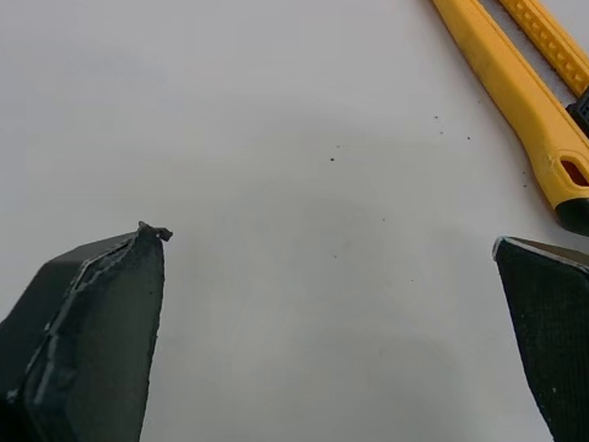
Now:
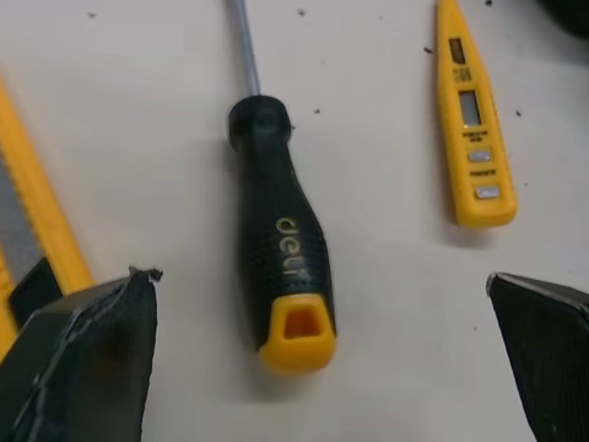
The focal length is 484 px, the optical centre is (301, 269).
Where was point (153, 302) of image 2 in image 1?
on the gripper
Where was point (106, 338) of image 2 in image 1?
on the gripper
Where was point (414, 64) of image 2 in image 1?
out of view
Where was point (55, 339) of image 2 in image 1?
on the gripper
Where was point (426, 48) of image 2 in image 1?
out of view
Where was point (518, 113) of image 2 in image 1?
out of view
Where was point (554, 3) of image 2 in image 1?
out of view
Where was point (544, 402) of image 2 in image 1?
on the gripper
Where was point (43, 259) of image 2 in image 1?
moved
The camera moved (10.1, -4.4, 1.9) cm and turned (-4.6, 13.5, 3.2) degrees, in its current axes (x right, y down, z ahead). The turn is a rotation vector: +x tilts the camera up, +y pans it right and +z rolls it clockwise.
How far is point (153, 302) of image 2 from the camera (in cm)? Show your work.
In image 1: it moves with the camera, so can't triangulate
Depth ≈ 9.9 cm
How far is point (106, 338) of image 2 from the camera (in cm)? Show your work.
In image 1: it moves with the camera, so can't triangulate
Depth ≈ 7.2 cm
